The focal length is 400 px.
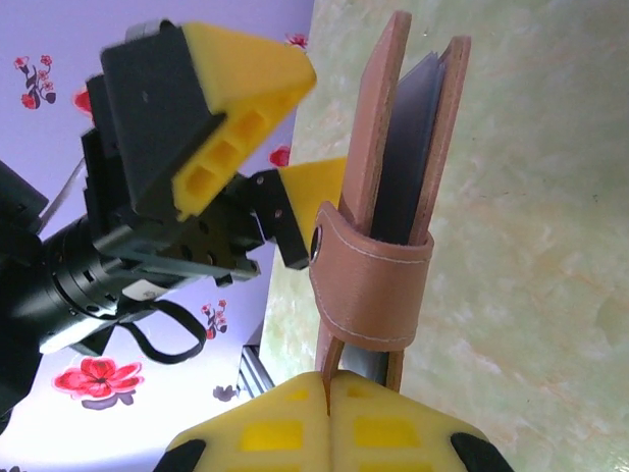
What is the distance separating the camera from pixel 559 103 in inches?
8.03

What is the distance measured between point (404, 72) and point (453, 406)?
0.258 meters

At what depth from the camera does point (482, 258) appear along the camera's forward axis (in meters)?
0.240

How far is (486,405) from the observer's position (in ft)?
0.744

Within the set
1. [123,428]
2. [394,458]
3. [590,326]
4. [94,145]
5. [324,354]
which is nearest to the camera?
[394,458]

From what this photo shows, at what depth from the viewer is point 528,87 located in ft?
0.727

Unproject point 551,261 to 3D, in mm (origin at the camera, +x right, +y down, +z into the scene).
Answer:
(121, 13, 200)

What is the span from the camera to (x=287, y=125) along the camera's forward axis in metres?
0.635

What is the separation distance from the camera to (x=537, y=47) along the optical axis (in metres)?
0.218

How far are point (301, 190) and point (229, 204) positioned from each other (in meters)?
0.038

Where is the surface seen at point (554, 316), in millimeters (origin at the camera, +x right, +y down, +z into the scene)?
(120, 40, 196)

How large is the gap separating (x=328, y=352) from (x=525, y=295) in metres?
0.170

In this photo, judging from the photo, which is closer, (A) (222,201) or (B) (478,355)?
(A) (222,201)

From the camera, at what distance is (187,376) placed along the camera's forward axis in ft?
2.137

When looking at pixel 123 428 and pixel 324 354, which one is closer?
pixel 324 354

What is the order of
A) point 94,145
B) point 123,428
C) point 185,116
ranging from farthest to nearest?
point 123,428 → point 94,145 → point 185,116

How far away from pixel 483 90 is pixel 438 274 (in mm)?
124

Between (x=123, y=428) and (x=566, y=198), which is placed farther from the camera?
(x=123, y=428)

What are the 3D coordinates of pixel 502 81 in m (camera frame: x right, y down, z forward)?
(0.115, -0.095, 0.239)

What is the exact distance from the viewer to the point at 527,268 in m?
0.212

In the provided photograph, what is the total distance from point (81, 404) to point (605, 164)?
2.276 feet

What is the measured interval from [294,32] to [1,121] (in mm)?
417

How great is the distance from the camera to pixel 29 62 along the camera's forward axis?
49.8 centimetres
